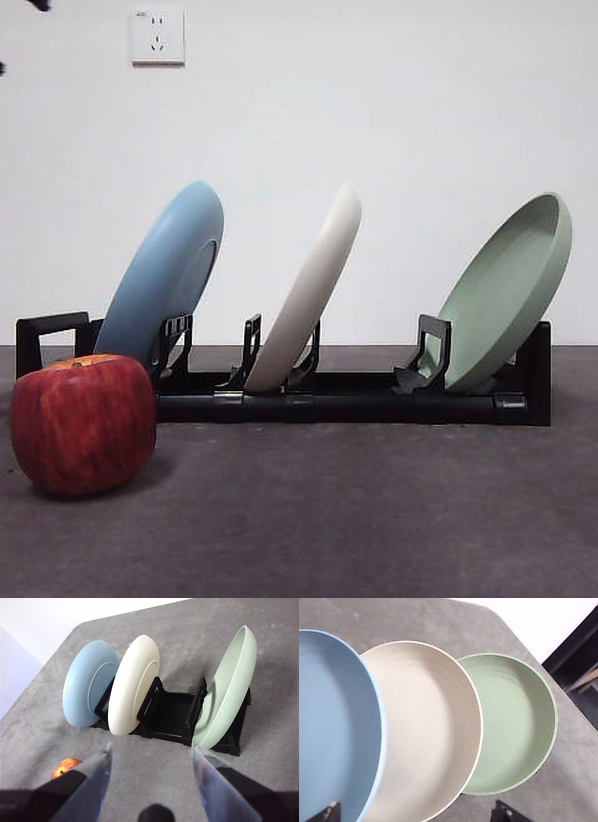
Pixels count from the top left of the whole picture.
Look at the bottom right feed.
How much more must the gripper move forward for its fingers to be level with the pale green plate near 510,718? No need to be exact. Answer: 38 centimeters
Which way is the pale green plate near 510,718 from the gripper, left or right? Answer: Right
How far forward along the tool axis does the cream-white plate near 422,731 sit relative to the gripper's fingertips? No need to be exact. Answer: 26 centimeters
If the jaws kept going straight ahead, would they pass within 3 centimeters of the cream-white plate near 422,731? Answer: No
